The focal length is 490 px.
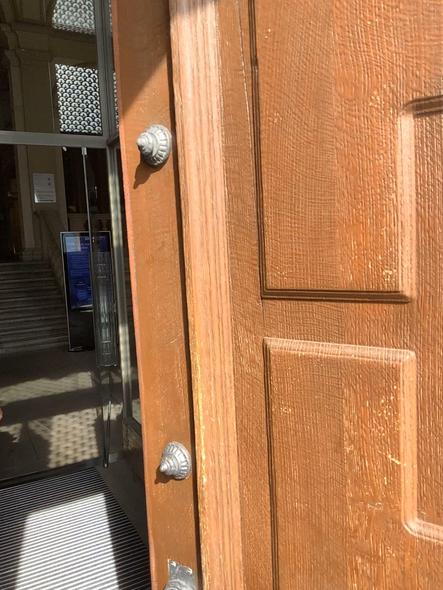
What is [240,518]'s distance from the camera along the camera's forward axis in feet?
2.53

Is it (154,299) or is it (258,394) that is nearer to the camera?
(258,394)

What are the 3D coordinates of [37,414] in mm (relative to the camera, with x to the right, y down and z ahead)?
(-1734, 1194, 4637)

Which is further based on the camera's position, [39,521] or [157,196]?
[39,521]

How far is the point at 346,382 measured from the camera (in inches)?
25.2

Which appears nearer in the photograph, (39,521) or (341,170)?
(341,170)

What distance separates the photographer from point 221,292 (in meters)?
0.74

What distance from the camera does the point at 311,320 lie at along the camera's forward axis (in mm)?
672

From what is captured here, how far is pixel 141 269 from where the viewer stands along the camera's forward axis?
0.83 metres

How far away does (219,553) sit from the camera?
2.60 feet

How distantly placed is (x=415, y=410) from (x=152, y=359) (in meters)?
0.42

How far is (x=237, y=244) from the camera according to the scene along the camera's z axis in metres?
0.71

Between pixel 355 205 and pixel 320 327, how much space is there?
0.56 ft

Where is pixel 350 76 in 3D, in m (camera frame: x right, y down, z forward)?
(0.15, -0.25, 0.58)

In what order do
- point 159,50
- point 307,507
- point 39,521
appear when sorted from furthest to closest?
point 39,521, point 159,50, point 307,507

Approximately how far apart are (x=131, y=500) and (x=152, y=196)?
2667 millimetres

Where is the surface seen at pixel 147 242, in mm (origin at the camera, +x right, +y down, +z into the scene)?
(-120, -77, 807)

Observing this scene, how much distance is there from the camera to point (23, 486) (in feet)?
10.7

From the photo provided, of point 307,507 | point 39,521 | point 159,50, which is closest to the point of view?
point 307,507

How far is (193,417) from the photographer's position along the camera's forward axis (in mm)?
782

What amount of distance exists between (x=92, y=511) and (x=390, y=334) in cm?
276

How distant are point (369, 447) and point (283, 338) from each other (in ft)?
0.58

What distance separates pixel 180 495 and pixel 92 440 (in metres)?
3.39
